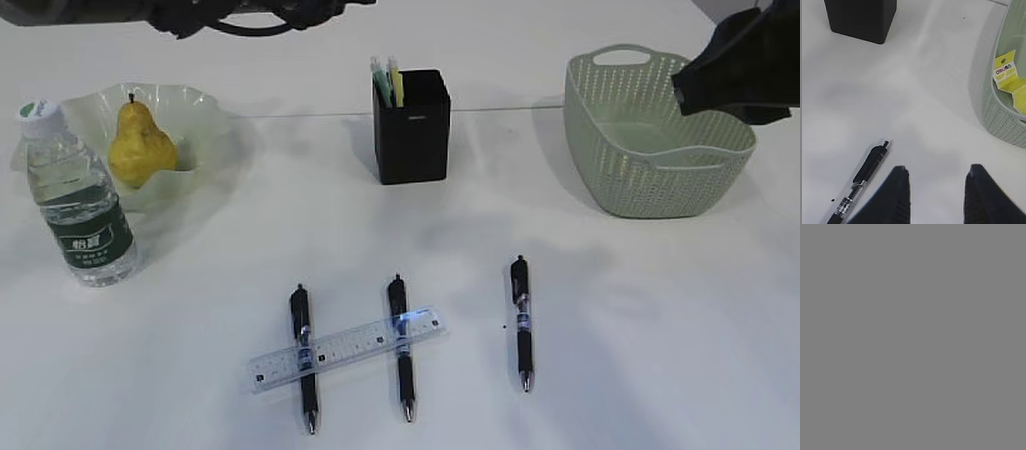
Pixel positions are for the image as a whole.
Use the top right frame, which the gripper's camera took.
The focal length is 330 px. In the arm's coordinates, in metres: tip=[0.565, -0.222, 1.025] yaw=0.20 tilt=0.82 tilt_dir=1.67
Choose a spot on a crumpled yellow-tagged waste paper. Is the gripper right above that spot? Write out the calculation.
Crumpled yellow-tagged waste paper: pixel (1021, 93)
Spot straight below the gripper: (906, 218)
Offset right in the picture ≈ 0.144 m
Offset up in the picture ≈ 0.151 m
Picture right, in the arm's axes = (cos(yaw), sin(yaw)) = (cos(0.20), sin(0.20)) = (0.980, 0.199)
Picture up, in the arm's axes = (-sin(yaw), cos(yaw)) = (-0.199, 0.980)
Move = offset right × picture right + offset up × picture up = 0.144 × (0.980, 0.199) + 0.151 × (-0.199, 0.980) = (0.111, 0.177) m
Goal = tip + move = (0.565, -0.222) + (0.111, 0.177) = (0.676, -0.045) m
Distance to move = √(0.111² + 0.177²) = 0.209 m
Lined up (within 0.02 m)? 0.209 ≥ 0.02, so no
